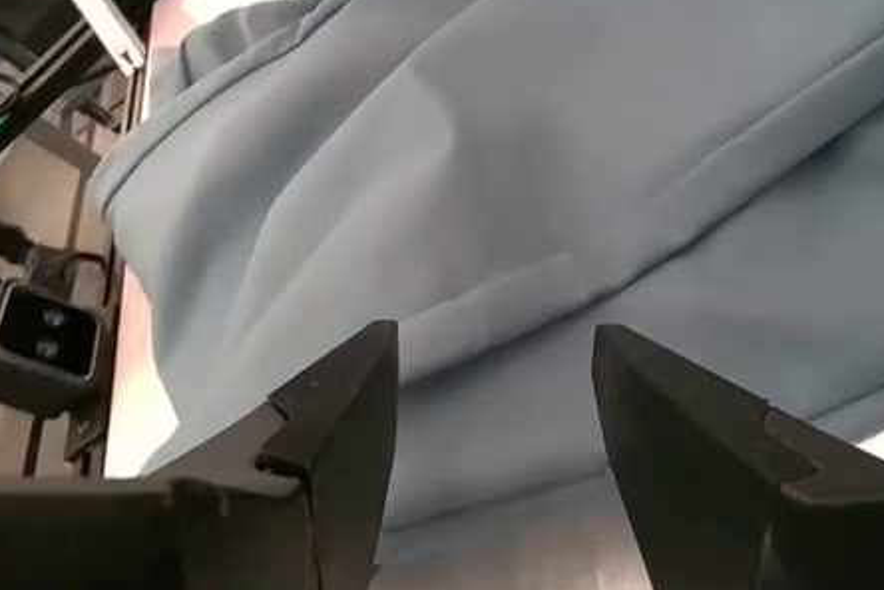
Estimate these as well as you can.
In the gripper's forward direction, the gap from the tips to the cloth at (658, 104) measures 81mm.
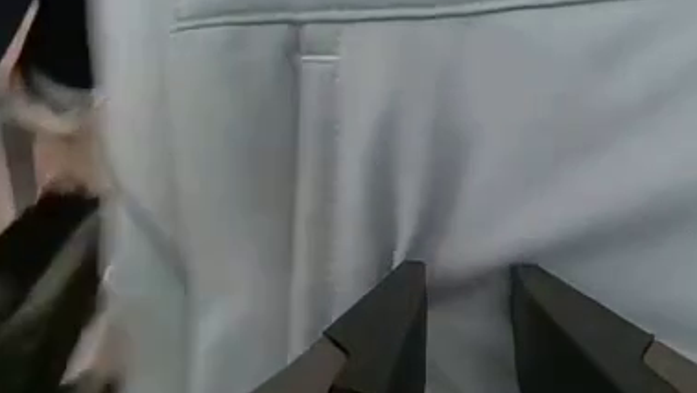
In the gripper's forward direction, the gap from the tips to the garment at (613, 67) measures 16mm.
